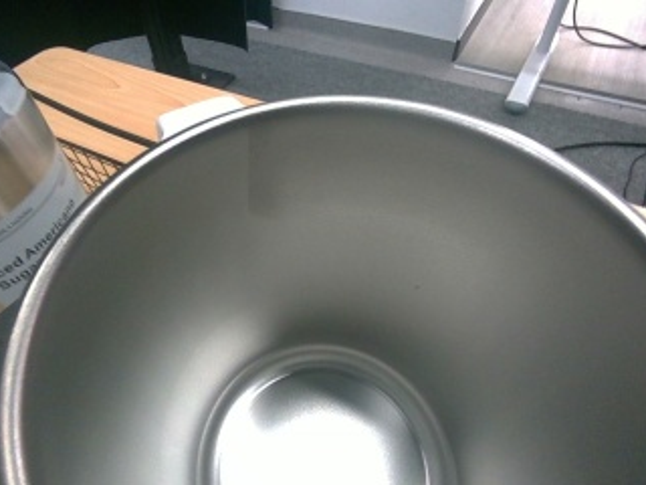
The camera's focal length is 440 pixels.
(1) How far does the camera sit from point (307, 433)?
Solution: 11.2 centimeters
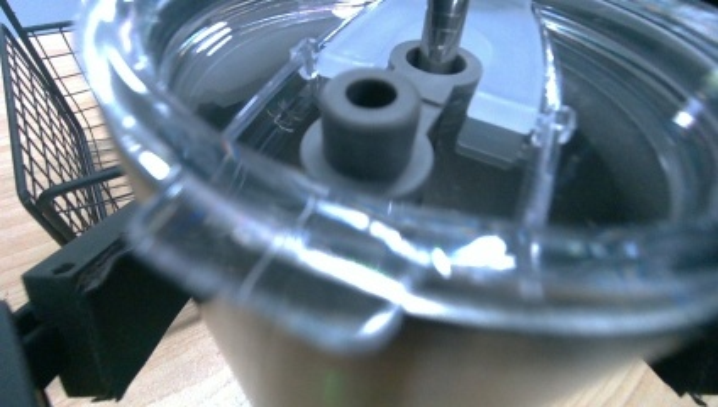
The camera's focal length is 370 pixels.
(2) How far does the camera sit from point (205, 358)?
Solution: 17.2 centimeters
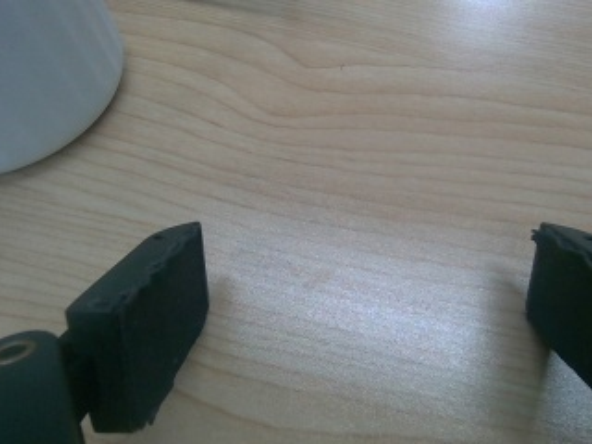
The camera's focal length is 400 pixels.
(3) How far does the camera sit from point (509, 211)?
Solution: 11.1 centimeters
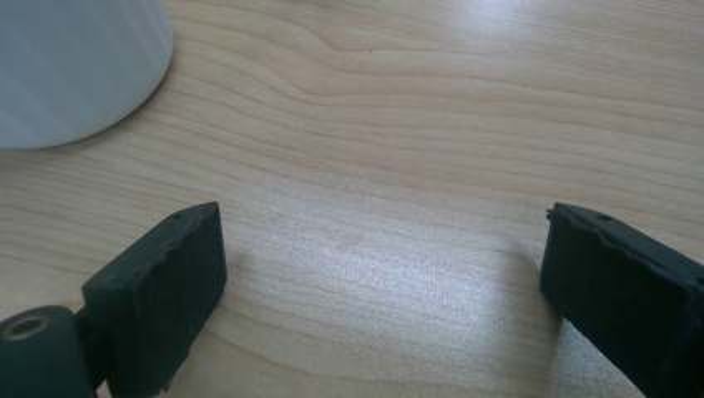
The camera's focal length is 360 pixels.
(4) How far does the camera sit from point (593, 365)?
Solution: 9.0 centimeters
